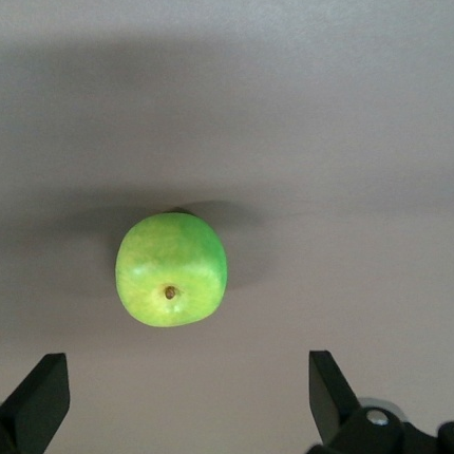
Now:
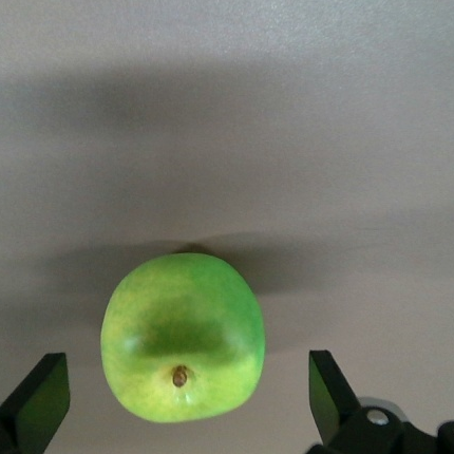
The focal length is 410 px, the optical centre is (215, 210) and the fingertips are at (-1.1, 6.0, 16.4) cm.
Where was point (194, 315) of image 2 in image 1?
[182, 251]
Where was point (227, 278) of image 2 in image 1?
[204, 229]
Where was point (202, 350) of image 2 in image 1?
[186, 273]
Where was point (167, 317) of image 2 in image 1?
[164, 252]
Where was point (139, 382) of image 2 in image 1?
[143, 295]
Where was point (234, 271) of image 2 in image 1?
[208, 226]
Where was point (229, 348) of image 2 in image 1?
[204, 274]
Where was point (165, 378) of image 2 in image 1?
[160, 293]
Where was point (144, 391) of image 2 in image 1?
[146, 301]
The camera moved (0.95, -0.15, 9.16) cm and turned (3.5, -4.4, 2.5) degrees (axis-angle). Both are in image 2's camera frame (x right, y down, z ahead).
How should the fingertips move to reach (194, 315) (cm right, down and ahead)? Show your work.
Same point in image 1: (182, 251)
Lens distortion: small
With the camera's turn undone = (182, 251) rotated by (-3.5, 4.4, -2.5) degrees = (216, 277)
Disparity in y = 277 - 315 = -38 px
Pixels from centre = 277 - 210 = 67 px
Depth = (focal length * move down - pixels from centre * move ahead) / disparity = (410 * (-0.15) - 67 * 9.16) / (-38) = (-61.5 - 613.72) / (-38) = -675.22 / (-38) = 17.8 cm
Right of the camera = (x - centre x) * depth / focal length = (194 - 215) * 17.8 / 410 = -0.9 cm
Down from the camera = (y - centre y) * depth / focal length = (315 - 210) * 17.8 / 410 = 4.6 cm
From the fingertips = (right, down, depth) - fingertips = (-0.9, 4.6, 17.8) - (-1.1, 6.0, 16.4) = (0.2, -1.4, 1.4) cm
Would the fingertips close on that exact spot? no
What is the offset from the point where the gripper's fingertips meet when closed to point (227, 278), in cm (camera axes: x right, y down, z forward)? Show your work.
Same point in image 1: (204, 229)
Lens distortion: small
With the camera's turn undone = (204, 229) rotated by (-3.5, 4.4, -2.5) degrees = (237, 254)
Disparity in y = 254 - 278 = -24 px
Pixels from centre = 254 - 210 = 44 px
Depth = (focal length * move down - pixels from centre * move ahead) / disparity = (410 * (-0.15) - 44 * 9.16) / (-24) = (-61.5 - 403.04) / (-24) = -464.54 / (-24) = 19.4 cm
Right of the camera = (x - centre x) * depth / focal length = (227 - 215) * 19.4 / 410 = 0.6 cm
Down from the camera = (y - centre y) * depth / focal length = (278 - 210) * 19.4 / 410 = 3.2 cm
From the fingertips = (right, down, depth) - fingertips = (0.6, 3.2, 19.4) - (-1.1, 6.0, 16.4) = (1.7, -2.8, 3.0) cm
Would the fingertips close on that exact spot? no
